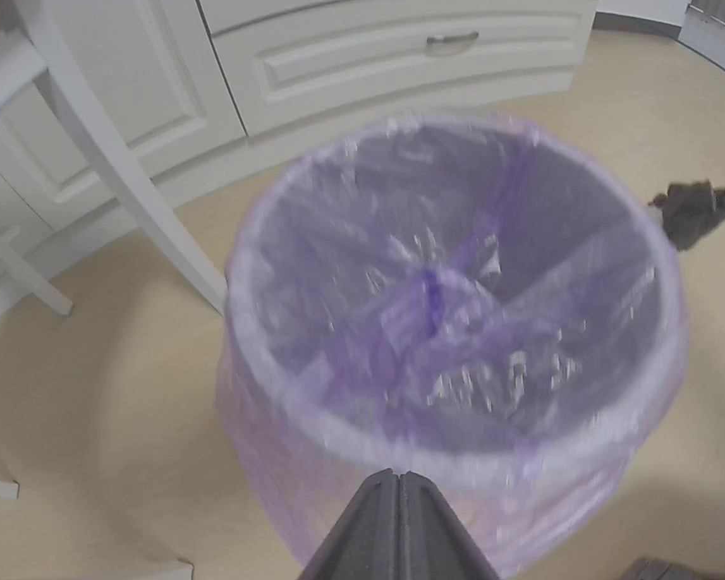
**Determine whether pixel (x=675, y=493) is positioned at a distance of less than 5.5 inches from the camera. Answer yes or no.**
No.

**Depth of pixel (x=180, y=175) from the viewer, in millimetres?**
540 millimetres.

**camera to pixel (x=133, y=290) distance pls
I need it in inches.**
19.3 inches.

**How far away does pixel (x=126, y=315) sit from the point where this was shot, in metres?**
0.462 metres.

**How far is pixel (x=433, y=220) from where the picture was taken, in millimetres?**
253 millimetres.

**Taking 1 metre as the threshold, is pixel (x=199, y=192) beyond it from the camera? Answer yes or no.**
No.

